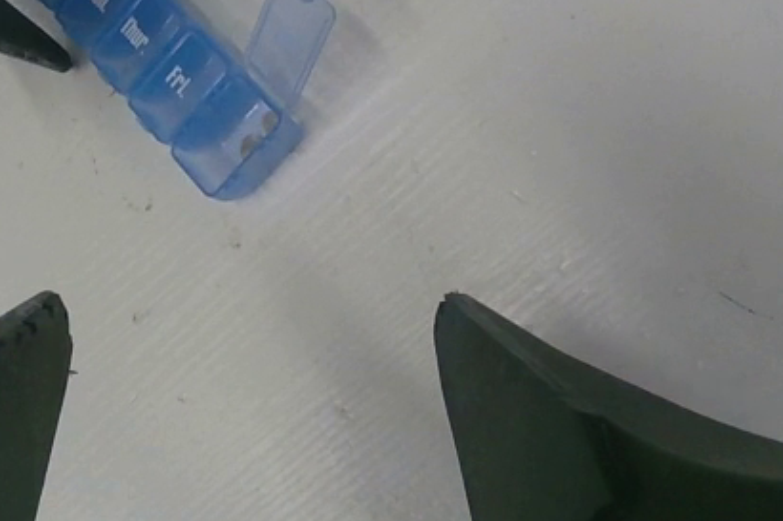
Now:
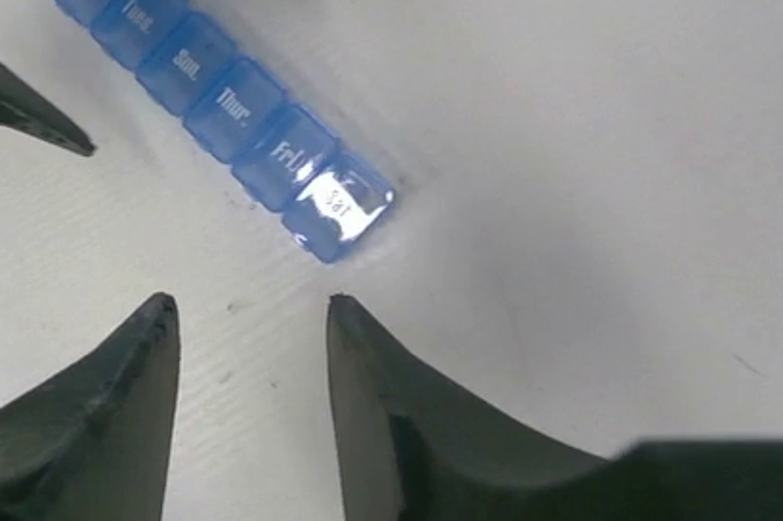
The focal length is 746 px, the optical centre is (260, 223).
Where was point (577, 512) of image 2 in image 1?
on the gripper
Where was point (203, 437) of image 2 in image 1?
[115, 470]
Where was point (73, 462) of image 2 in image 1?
on the gripper
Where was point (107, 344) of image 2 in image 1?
on the gripper
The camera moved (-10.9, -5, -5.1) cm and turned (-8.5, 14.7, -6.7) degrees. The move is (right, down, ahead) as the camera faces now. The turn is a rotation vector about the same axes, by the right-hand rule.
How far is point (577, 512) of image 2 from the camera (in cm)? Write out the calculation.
In image 1: it moves with the camera, so can't triangulate
Estimated depth: about 4.3 cm
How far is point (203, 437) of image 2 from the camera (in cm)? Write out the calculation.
In image 1: (115, 470)
Lens distortion: small
Without the rotation = (115, 470) rotated by (8.5, -14.7, 6.7) degrees = (-113, 338)
Disparity in x = -113 - 203 = -316 px
Pixels from centre = -113 - 260 = -373 px
Depth = (focal length * move right - pixels from centre * move ahead) / disparity = (746 * (-10.9) - (-373) * (-5.1)) / (-316) = (-8131.4 - 1902.3) / (-316) = -10033.7 / (-316) = 31.8 cm
